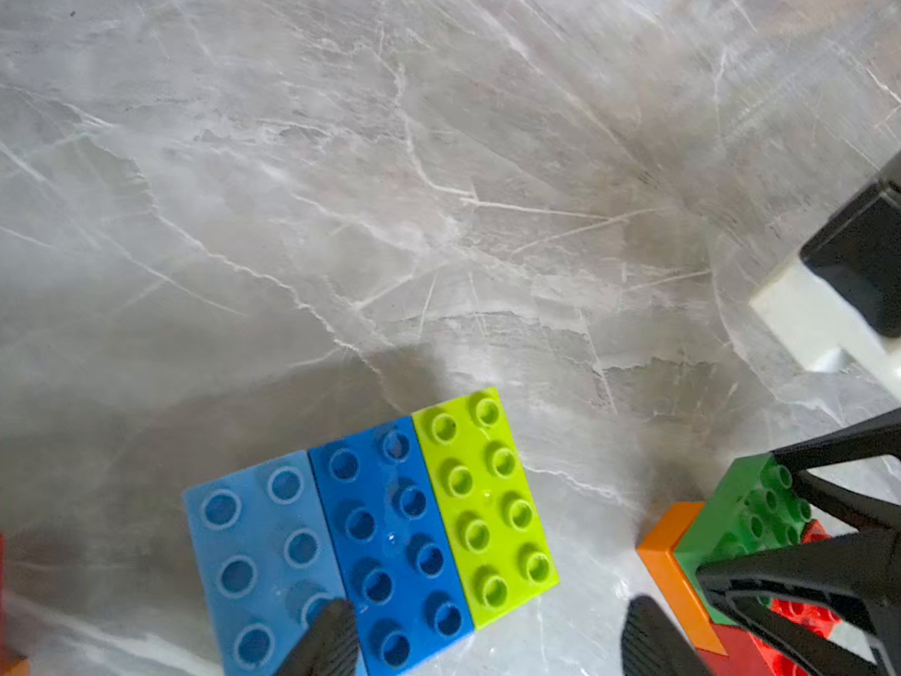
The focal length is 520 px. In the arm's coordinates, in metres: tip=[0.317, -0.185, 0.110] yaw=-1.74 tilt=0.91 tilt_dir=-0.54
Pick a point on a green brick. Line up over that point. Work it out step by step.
Green brick: pixel (479, 484)
Going straight down, the gripper lands at: (402, 599)
Error right in the image: about 0.023 m
Error up in the image: about 0.030 m
Image right, in the arm's axes = (cos(yaw), sin(yaw)) = (cos(-1.74), sin(-1.74)) = (-0.168, -0.986)
Image up, in the arm's axes = (-sin(yaw), cos(yaw)) = (0.986, -0.168)
Move = error right * image right + error up * image up = 0.023 * (-0.168, -0.986) + 0.030 * (0.986, -0.168) = (0.026, -0.028) m
Goal = tip + move = (0.317, -0.185) + (0.026, -0.028) = (0.343, -0.213) m
Length of the move = sqrt(0.026^2 + (-0.028)^2) = 0.038 m
Lined up before moving (within 0.02 m)? 0.038 >= 0.02, so no
